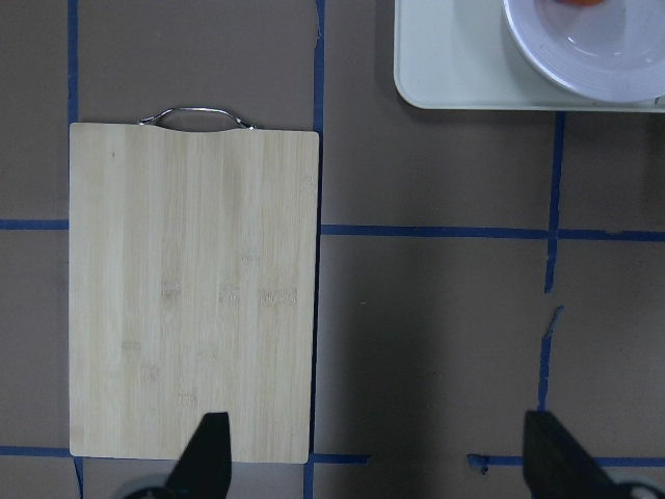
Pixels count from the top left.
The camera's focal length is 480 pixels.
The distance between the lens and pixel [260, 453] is 483 mm.
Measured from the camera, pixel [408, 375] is 494 mm away.
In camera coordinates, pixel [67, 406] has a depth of 491 mm.
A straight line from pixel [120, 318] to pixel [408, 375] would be 293 mm long.
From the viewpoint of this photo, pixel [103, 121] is 472 mm away.
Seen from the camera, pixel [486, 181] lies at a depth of 480 mm.
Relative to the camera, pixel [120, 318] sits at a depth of 471 mm.
